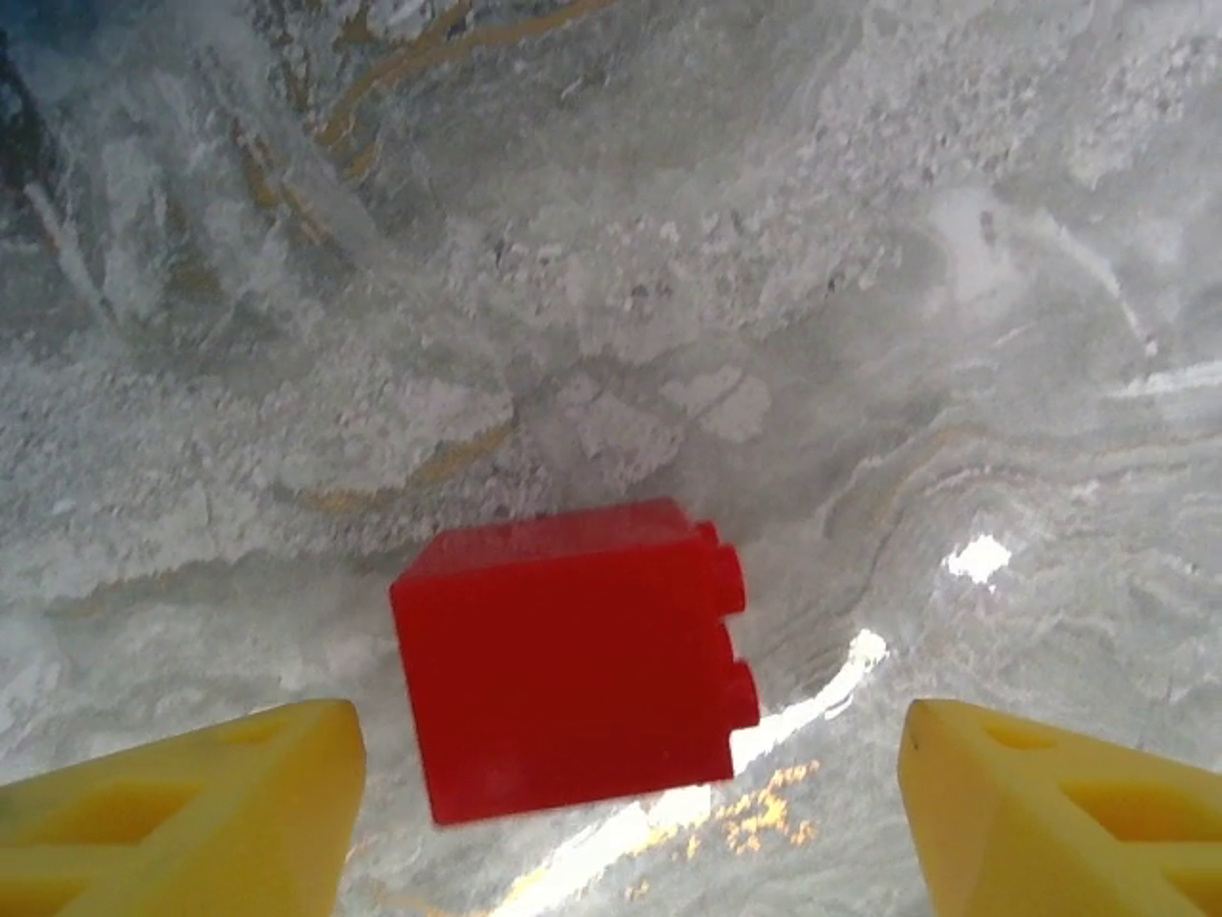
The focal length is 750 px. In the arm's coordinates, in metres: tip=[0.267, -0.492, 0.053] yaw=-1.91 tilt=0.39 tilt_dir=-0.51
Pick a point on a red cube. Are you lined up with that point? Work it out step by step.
Red cube: at (575, 673)
Where the gripper would land: (630, 741)
Gap right in the image ≈ -0.006 m
Gap up in the image ≈ 0.009 m
Image right, in the arm's axes = (cos(yaw), sin(yaw)) = (cos(-1.91), sin(-1.91)) = (-0.333, -0.943)
Image up, in the arm's axes = (-sin(yaw), cos(yaw)) = (0.943, -0.333)
Move = gap right * image right + gap up * image up = -0.006 * (-0.333, -0.943) + 0.009 * (0.943, -0.333) = (0.010, 0.003) m
New position = tip + move = (0.267, -0.492) + (0.010, 0.003) = (0.277, -0.489) m
Length of the move = sqrt(0.010^2 + 0.003^2) = 0.010 m
Lined up (within 0.02 m)? 0.010 < 0.02, so yes
